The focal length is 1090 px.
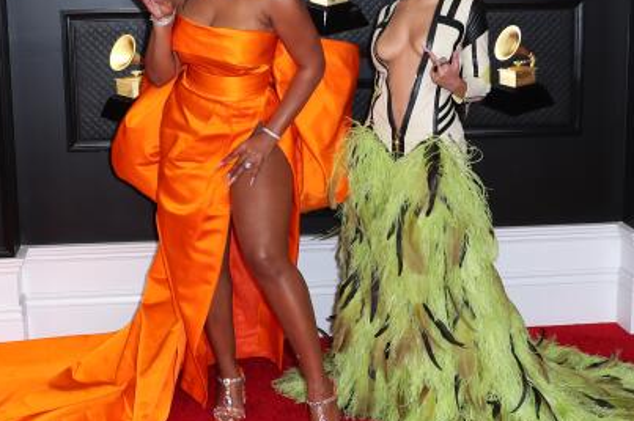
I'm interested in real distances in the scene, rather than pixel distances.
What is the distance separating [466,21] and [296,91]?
0.53 meters

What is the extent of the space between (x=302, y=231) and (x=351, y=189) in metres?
0.91

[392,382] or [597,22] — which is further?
[597,22]

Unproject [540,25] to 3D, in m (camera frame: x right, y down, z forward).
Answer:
(0.83, -0.69, 4.08)

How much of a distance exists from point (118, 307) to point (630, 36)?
85.5 inches

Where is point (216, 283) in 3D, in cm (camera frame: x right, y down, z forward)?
(-31, 23, 337)

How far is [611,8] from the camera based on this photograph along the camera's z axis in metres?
4.12

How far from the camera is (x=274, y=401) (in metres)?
3.60

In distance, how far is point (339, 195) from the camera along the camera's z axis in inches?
133

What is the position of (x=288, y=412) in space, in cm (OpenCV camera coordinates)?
(-9, 64, 351)

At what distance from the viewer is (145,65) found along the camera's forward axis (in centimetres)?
327

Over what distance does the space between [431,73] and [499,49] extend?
3.08 feet

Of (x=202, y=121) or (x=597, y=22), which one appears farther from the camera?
(x=597, y=22)

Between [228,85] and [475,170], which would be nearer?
[228,85]

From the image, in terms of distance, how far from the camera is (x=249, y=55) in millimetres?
3101

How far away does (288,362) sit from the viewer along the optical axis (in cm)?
392

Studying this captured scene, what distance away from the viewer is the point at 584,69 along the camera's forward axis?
4.15 metres

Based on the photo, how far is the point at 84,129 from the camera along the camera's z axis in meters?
3.96

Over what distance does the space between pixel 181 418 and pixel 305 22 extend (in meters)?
1.31

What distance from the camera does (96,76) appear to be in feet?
12.9

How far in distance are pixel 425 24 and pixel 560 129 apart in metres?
1.19
